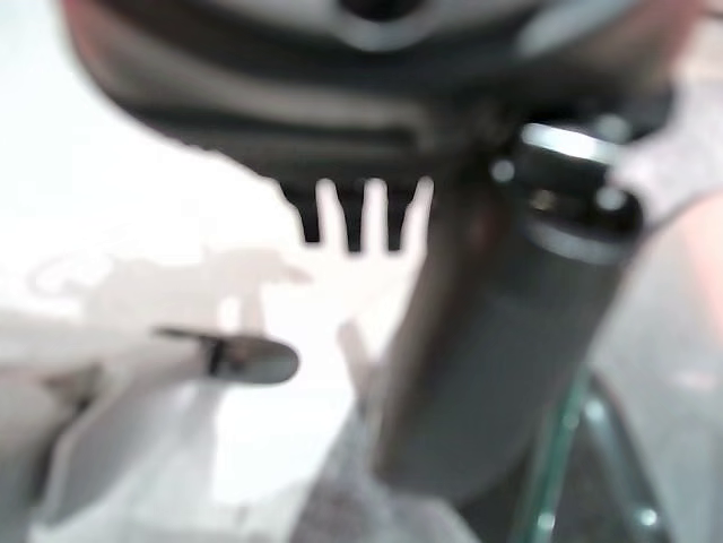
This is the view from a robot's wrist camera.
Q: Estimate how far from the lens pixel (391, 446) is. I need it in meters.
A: 0.101 m
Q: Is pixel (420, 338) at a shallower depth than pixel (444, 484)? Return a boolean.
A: true
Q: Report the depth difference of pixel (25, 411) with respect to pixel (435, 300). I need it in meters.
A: 0.051 m
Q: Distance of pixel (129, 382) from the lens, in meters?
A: 0.179 m
